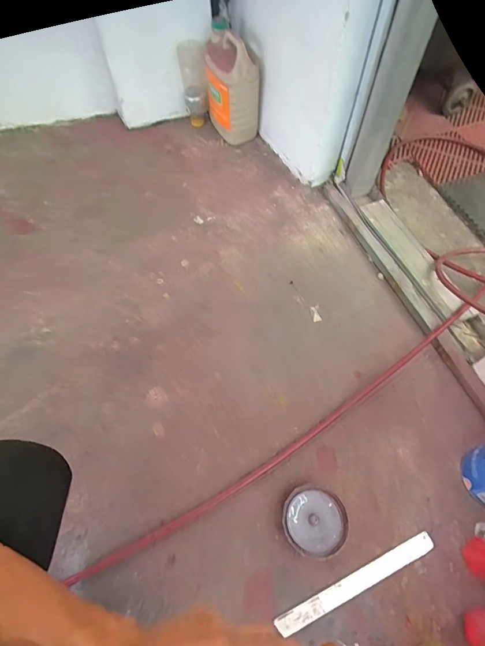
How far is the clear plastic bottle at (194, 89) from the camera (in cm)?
101.3
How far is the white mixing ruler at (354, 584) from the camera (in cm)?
57.7
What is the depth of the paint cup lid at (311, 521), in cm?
60.6
